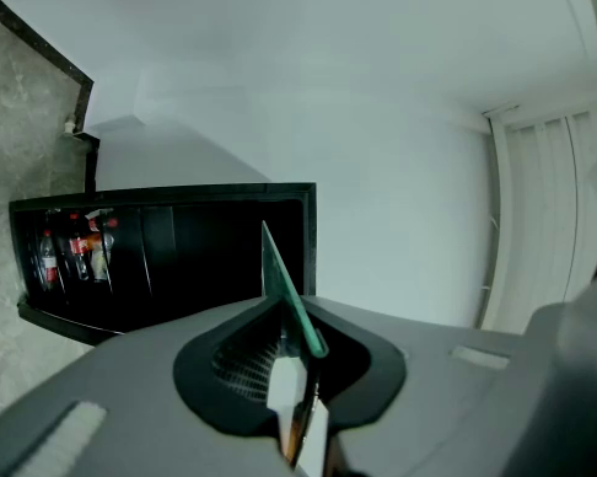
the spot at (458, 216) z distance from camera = 106.4cm
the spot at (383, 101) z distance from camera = 78.7cm
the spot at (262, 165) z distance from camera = 74.7cm
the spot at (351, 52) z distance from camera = 57.8cm
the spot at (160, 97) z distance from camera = 56.2cm
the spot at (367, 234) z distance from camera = 90.8cm
